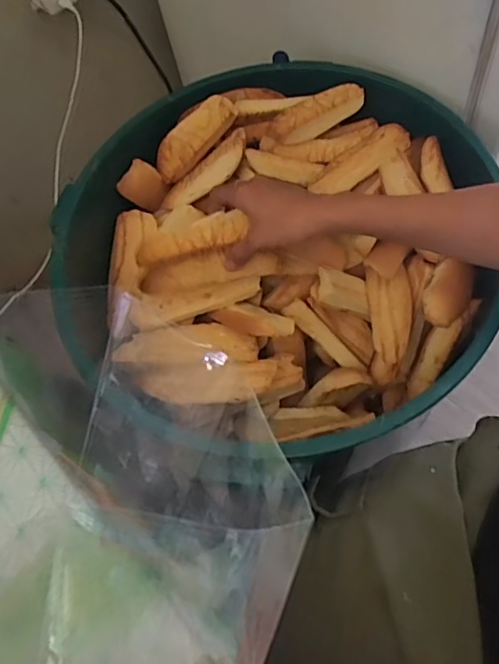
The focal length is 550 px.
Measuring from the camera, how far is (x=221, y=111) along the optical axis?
567 millimetres

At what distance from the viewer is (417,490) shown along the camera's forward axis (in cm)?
41.8

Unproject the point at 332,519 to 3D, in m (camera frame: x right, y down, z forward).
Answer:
(0.063, 0.133, 0.431)

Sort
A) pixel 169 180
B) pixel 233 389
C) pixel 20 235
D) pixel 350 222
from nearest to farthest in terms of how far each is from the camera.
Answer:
pixel 350 222 → pixel 233 389 → pixel 169 180 → pixel 20 235

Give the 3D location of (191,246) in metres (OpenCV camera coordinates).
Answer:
(-0.057, -0.089, 0.551)

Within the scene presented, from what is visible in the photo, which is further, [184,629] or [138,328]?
[138,328]

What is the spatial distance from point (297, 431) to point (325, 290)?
0.486ft

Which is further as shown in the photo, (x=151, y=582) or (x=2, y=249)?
(x=2, y=249)

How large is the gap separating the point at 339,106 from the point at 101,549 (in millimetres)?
476

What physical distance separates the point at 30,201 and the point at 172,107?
1.687 feet

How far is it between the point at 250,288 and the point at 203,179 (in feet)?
0.45

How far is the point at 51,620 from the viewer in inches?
12.97

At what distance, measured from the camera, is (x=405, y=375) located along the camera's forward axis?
557mm

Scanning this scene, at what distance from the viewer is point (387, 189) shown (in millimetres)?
535

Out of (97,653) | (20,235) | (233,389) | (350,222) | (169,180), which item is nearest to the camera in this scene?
(97,653)

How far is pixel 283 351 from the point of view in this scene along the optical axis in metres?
0.60

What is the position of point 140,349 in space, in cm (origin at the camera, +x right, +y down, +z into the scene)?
(-10.5, 1.1, 56.9)

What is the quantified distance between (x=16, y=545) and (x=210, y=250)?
0.29m

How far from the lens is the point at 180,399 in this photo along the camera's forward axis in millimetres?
554

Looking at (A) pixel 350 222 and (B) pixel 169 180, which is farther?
(B) pixel 169 180

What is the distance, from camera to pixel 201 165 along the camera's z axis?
0.61 m

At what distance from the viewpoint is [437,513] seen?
1.322 ft

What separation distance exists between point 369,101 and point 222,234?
0.24 metres
